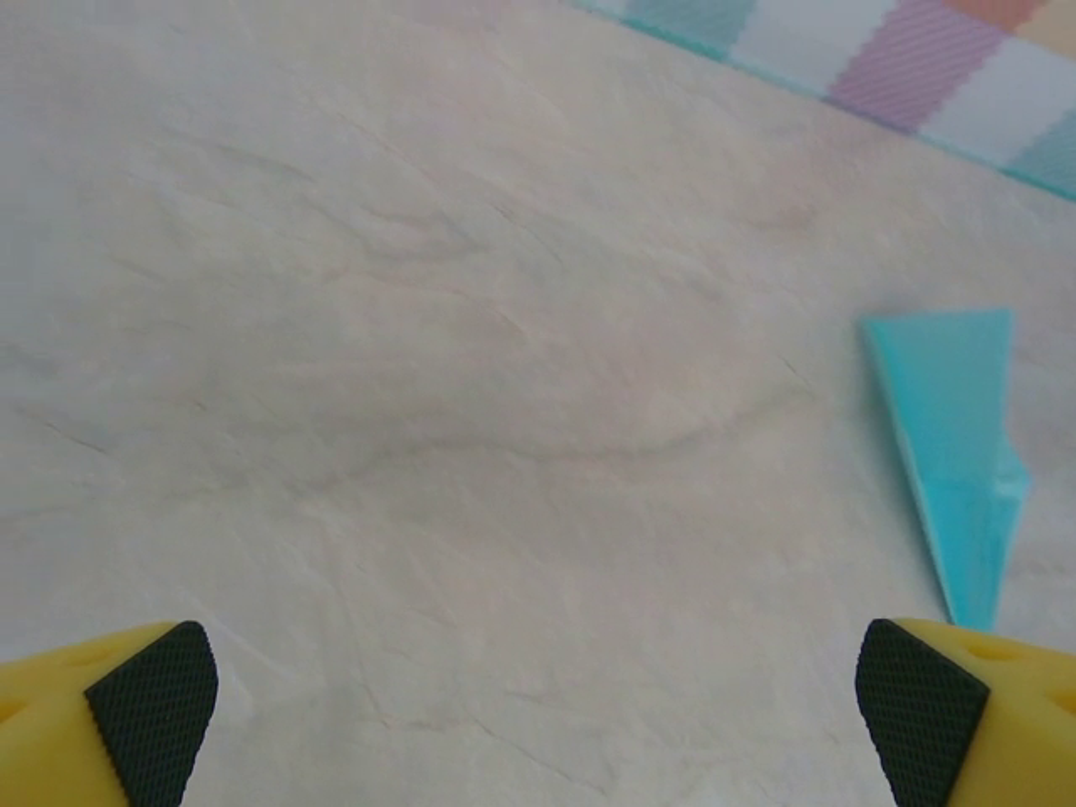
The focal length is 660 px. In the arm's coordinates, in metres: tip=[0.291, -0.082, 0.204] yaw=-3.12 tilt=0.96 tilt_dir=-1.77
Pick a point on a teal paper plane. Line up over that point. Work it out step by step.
Teal paper plane: at (938, 362)
Going straight down, the gripper lands at: (382, 711)
Gap right in the image ~ 0.288 m
Gap up in the image ~ 0.178 m
Image right, in the arm's axes = (cos(yaw), sin(yaw)) = (cos(-3.12), sin(-3.12)) = (-1.000, -0.022)
Image up, in the arm's axes = (-sin(yaw), cos(yaw)) = (0.022, -1.000)
Move = gap right * image right + gap up * image up = 0.288 * (-1.000, -0.022) + 0.178 * (0.022, -1.000) = (-0.284, -0.184) m
New position = tip + move = (0.291, -0.082) + (-0.284, -0.184) = (0.007, -0.266) m
Distance to move = sqrt((-0.284)**2 + (-0.184)**2) = 0.338 m
Lined up before moving (within 0.02 m)? 0.338 >= 0.02, so no
